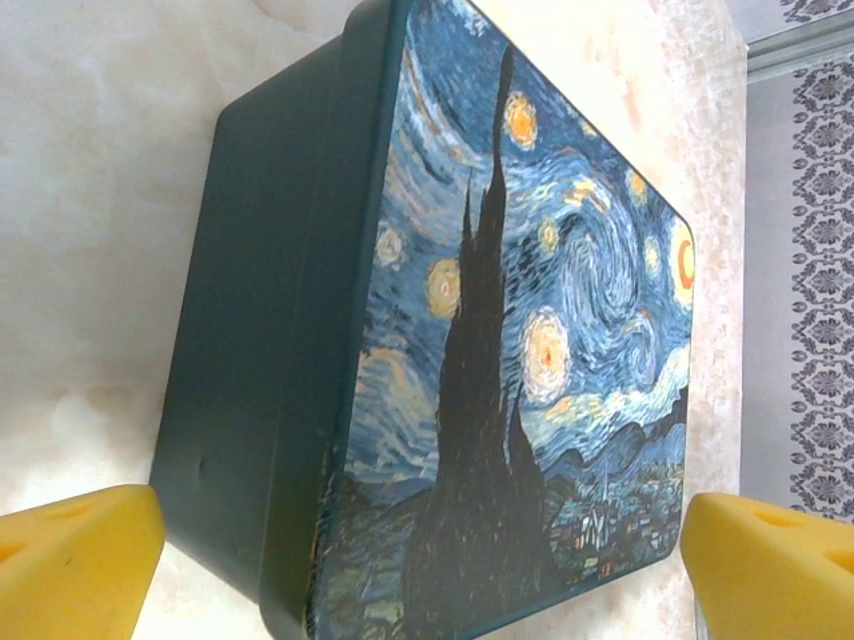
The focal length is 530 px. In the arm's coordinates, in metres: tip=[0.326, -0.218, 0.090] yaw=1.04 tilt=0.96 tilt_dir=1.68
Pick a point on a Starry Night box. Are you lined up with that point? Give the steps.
Starry Night box: at (422, 439)
Going straight down, the gripper lands at: (413, 513)
Gap right in the picture ≈ 0.001 m
Gap up in the picture ≈ 0.014 m
Picture right, in the arm's axes = (cos(yaw), sin(yaw)) = (cos(1.04), sin(1.04)) = (0.506, 0.862)
Picture up, in the arm's axes = (-sin(yaw), cos(yaw)) = (-0.862, 0.506)
Move = gap right × picture right + gap up × picture up = 0.001 × (0.506, 0.862) + 0.014 × (-0.862, 0.506) = (-0.012, 0.008) m
New position = tip + move = (0.326, -0.218) + (-0.012, 0.008) = (0.314, -0.210) m
Length of the move = √((-0.012)² + 0.008²) = 0.014 m
Lined up (within 0.02 m)? 0.014 < 0.02, so yes
